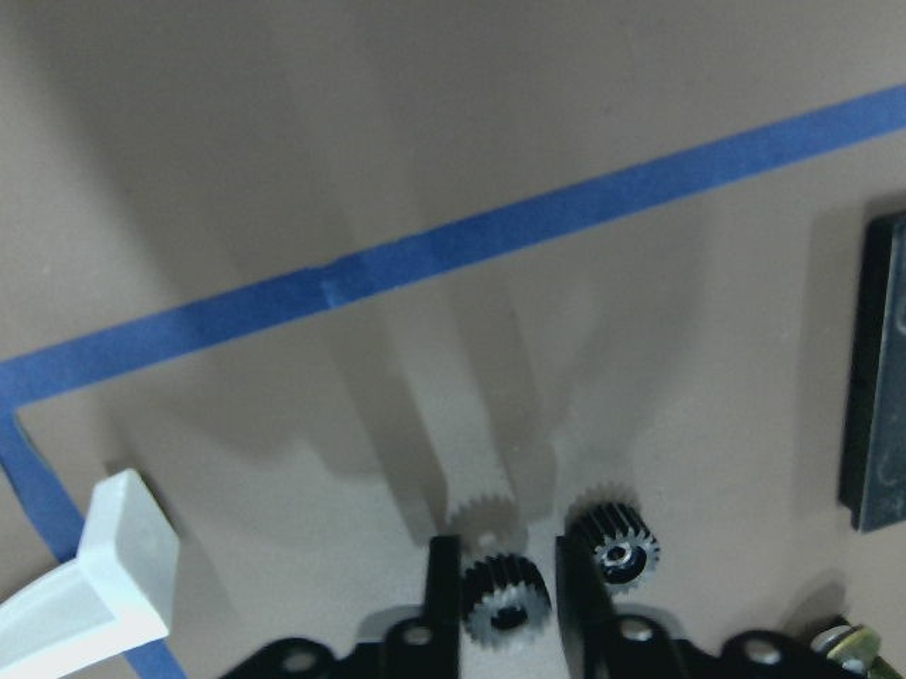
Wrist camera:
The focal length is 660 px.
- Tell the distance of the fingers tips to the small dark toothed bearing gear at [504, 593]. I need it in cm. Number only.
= 1.0
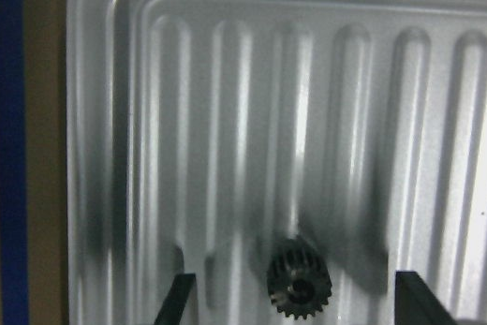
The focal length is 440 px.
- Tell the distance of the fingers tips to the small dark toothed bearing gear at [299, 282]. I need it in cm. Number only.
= 1.4
